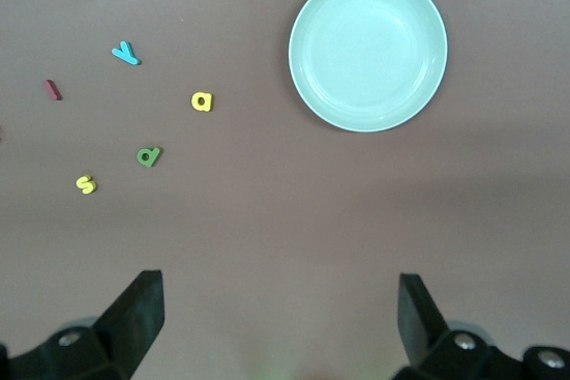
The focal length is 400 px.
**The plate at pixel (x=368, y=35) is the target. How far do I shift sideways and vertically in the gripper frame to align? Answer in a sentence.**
To line the gripper up with the plate at pixel (x=368, y=35) in its own frame, it should move 3.5 inches right and 5.8 inches up.

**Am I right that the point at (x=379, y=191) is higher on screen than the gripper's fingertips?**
Yes.

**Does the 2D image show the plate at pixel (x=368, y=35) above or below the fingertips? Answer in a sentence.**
In the 2D image, the plate at pixel (x=368, y=35) is above the fingertips.

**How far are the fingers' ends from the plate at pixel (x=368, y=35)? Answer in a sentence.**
The Euclidean distance from the gripper fingertips to the plate at pixel (x=368, y=35) is 16.1 inches.

